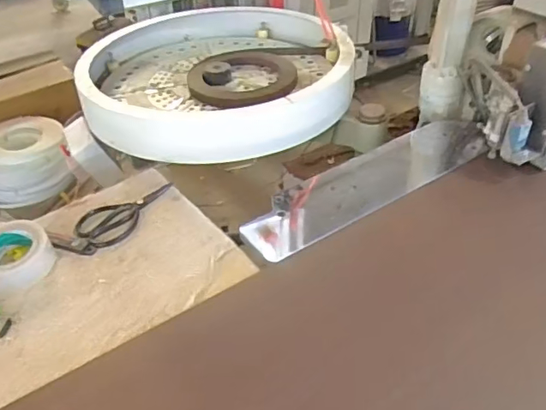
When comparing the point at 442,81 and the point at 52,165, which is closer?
the point at 442,81

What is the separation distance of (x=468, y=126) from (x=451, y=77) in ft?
0.426

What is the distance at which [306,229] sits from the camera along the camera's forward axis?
4.619ft

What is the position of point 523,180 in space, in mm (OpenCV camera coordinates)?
(455, -44, 992)

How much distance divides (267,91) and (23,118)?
165.9cm

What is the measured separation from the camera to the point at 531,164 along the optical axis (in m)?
0.996

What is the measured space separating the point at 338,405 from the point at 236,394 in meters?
0.122

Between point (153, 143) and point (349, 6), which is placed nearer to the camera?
point (153, 143)

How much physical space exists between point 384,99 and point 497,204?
6.685ft

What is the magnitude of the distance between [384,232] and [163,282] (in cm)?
35.3

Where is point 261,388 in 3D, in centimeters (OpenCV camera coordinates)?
(-1.4, 22.0, 65.1)

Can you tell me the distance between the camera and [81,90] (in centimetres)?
115.8

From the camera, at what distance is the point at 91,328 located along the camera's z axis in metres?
0.781

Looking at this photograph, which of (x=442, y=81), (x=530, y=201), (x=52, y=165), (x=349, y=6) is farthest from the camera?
(x=349, y=6)

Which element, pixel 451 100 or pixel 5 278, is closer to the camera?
pixel 5 278

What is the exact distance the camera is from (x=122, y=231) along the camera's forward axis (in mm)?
937

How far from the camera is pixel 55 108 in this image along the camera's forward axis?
100.23 inches

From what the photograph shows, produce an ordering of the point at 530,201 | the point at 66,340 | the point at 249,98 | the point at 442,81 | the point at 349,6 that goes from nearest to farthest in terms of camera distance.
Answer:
1. the point at 66,340
2. the point at 530,201
3. the point at 442,81
4. the point at 249,98
5. the point at 349,6

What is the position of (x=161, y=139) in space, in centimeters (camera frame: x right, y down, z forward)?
(-23.4, -13.8, 113.5)

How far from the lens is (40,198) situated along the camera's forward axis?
2.332 m

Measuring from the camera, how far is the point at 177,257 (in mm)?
875

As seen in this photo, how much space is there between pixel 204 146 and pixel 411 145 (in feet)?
1.540

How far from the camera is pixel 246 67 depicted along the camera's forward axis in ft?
4.541
